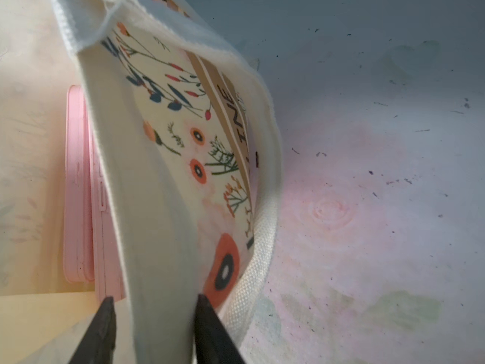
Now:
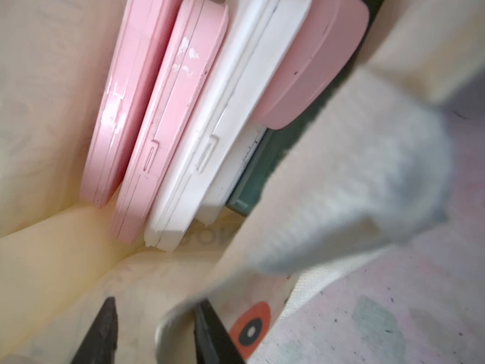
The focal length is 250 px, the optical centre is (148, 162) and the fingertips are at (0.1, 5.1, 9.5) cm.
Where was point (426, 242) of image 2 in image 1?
[286, 243]
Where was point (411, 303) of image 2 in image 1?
[281, 291]
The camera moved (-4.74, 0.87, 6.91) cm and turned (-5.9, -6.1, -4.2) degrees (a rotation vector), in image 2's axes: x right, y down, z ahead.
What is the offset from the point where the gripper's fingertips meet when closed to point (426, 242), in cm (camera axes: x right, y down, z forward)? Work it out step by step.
In image 1: (286, 243)
Lens distortion: small
Corrected for the turn = (286, 243) rotated by (5.9, 6.1, 4.2) degrees = (312, 231)
Shift in x = 312 − 426 = -114 px
Pixels from centre = 312 − 148 = 164 px
Depth = (focal length × move right − pixels from centre × move ahead) / shift = (250 × (-4.74) − 164 × 6.91) / (-114) = (-1185 − 1133.24) / (-114) = -2318.24 / (-114) = 20.3 cm
Right of the camera ≈ 22.7 cm
Down from the camera ≈ 6.1 cm
Offset = (right, down, depth) − fingertips = (22.7, 6.1, 20.3) − (0.1, 5.1, 9.5) = (22.6, 1.0, 10.8) cm
Between the fingers? no
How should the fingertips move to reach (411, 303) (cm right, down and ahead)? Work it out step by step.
In image 1: (281, 291)
Lens distortion: small
Corrected for the turn = (281, 291) rotated by (5.9, 6.1, 4.2) degrees = (300, 277)
Shift in x = 300 − 411 = -111 px
Pixels from centre = 300 − 148 = 152 px
Depth = (focal length × move right − pixels from centre × move ahead) / shift = (250 × (-4.74) − 152 × 6.91) / (-111) = (-1185 − 1050.32) / (-111) = -2235.32 / (-111) = 20.1 cm
Right of the camera ≈ 21.3 cm
Down from the camera ≈ 10.6 cm
Offset = (right, down, depth) − fingertips = (21.3, 10.6, 20.1) − (0.1, 5.1, 9.5) = (21.2, 5.5, 10.6) cm
Between the fingers? no
